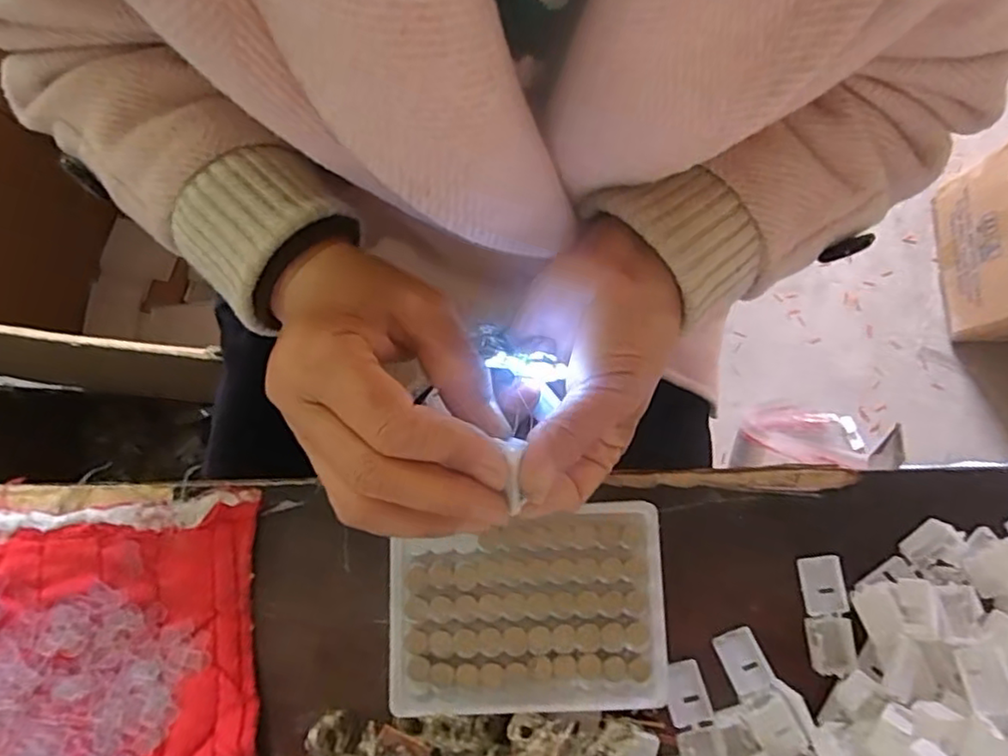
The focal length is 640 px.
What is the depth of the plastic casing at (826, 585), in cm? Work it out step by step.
Edge pixels: (818, 556), (829, 615)
Real span ~ 3.0 cm
Apparent span = sqrt((829 - 818)**2 + (615 - 556)**2) = 60 px
Depth = focal length * real span / apparent span = 640 * 3.0 / 60 = 32.0 cm
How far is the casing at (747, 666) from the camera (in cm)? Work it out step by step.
Edge pixels: (729, 631), (758, 692)
Real span ~ 3.4 cm
Apparent span = sqrt((758 - 729)**2 + (692 - 631)**2) = 68 px
Depth = focal length * real span / apparent span = 640 * 3.4 / 68 = 32.0 cm
